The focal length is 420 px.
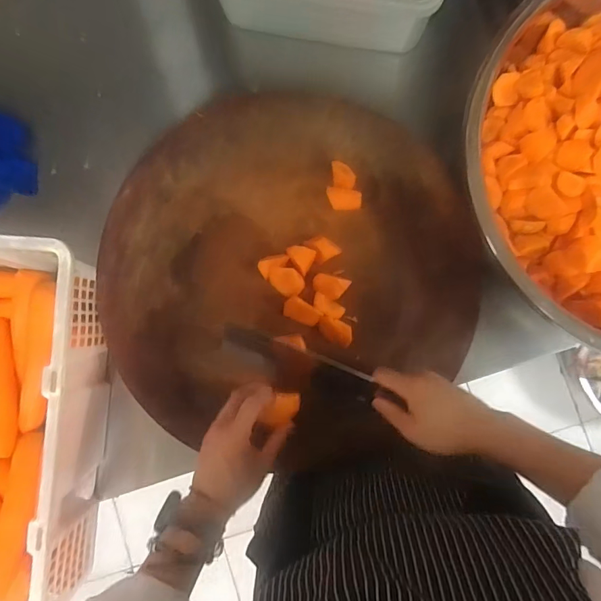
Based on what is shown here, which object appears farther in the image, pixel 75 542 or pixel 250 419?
pixel 75 542

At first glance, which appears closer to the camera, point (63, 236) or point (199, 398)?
point (199, 398)

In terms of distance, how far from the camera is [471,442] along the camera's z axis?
401 millimetres

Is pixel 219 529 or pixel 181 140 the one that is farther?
pixel 181 140

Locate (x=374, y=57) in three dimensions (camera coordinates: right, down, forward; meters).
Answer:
(0.121, -0.397, 0.690)

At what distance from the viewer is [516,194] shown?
1.746ft

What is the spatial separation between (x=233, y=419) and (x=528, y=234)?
0.426 metres

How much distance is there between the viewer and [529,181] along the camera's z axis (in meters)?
0.519

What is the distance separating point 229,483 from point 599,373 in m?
1.251

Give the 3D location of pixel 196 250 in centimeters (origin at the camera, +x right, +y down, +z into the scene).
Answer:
(-13.6, -6.5, 55.0)

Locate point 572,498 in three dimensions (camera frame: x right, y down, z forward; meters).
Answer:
(0.222, 0.162, 0.345)

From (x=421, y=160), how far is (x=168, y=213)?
338 millimetres

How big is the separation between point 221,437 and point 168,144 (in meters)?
0.378

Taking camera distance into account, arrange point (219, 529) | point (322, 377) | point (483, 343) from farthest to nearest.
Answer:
point (483, 343)
point (322, 377)
point (219, 529)

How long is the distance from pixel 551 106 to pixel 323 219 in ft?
1.050

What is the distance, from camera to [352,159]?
547 mm

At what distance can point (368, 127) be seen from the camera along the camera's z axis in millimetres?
551

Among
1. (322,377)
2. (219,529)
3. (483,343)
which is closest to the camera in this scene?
(219,529)

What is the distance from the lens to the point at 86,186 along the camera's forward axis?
2.166 ft

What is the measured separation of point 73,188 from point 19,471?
41.2 centimetres

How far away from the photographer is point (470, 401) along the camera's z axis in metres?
0.421

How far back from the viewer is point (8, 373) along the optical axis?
0.575m

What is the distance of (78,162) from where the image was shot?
0.652 m
